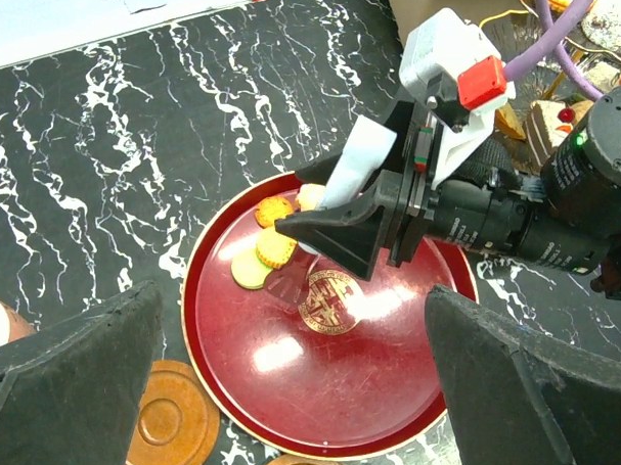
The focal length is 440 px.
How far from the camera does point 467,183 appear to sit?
26.5 cm

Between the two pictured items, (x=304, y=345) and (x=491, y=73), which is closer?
(x=491, y=73)

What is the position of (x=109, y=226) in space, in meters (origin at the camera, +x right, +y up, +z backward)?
(-0.222, 0.007, -0.483)

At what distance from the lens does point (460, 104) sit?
0.20 m

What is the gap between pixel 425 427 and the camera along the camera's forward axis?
40.5cm

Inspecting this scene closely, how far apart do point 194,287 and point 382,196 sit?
27.9 cm

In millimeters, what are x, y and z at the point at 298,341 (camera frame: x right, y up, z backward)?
(-12, -111, -446)

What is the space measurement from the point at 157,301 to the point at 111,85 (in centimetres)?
51.4

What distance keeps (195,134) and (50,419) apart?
498mm

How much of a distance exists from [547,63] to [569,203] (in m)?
0.28

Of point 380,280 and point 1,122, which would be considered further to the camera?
point 1,122

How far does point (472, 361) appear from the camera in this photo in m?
0.11

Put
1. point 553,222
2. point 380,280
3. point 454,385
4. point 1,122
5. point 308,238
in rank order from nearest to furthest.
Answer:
point 454,385, point 553,222, point 308,238, point 380,280, point 1,122

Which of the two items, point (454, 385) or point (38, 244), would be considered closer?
point (454, 385)

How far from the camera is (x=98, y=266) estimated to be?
1.519 feet

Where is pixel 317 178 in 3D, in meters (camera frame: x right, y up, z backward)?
(0.006, 0.043, -0.353)

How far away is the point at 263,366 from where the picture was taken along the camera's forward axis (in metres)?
0.43

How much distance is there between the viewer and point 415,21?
22.67 inches

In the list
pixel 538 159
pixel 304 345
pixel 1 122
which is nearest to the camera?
pixel 538 159

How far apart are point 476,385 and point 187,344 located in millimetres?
347

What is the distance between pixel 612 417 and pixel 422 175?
7.76 inches

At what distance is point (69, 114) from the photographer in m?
0.54

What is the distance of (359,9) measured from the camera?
26.22 inches
